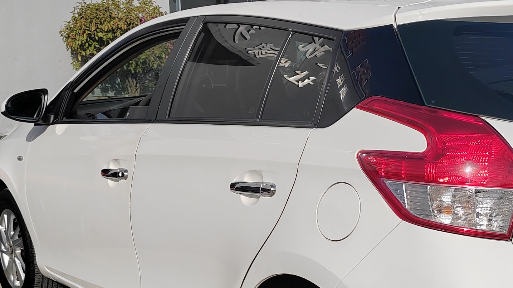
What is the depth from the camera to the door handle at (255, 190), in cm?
255.4
